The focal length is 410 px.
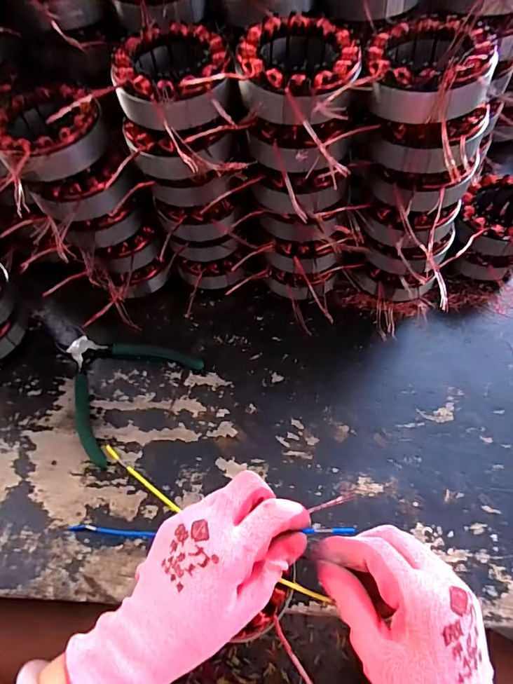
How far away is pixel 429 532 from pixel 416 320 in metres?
0.207

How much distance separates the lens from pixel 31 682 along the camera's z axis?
235mm

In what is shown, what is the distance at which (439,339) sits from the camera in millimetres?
427

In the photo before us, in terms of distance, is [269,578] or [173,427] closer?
[269,578]

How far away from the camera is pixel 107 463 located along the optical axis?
37.0 cm

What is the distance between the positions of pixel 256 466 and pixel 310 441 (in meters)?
0.054

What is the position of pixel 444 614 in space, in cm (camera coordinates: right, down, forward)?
(10.3, 14.9, 22.5)

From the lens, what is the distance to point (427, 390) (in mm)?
399

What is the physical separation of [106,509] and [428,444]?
0.946ft

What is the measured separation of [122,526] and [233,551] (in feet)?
0.464

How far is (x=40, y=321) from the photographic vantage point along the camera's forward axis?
0.455m

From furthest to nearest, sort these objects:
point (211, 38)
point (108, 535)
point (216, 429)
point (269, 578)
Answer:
point (216, 429), point (108, 535), point (211, 38), point (269, 578)

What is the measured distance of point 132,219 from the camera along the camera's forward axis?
39.8 cm

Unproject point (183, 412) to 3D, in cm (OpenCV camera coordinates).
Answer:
(-7.0, 6.8, 39.6)

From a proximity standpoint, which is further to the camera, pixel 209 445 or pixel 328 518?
pixel 209 445

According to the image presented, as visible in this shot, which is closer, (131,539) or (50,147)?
(50,147)

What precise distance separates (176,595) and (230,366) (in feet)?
0.715

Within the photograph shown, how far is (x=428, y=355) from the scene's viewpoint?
41.8 centimetres

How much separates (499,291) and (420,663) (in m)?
0.365

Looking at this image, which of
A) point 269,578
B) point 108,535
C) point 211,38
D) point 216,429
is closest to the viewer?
point 269,578

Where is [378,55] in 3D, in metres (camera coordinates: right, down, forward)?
(0.084, -0.198, 0.284)

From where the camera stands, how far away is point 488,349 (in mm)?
418

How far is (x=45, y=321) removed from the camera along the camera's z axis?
455 mm
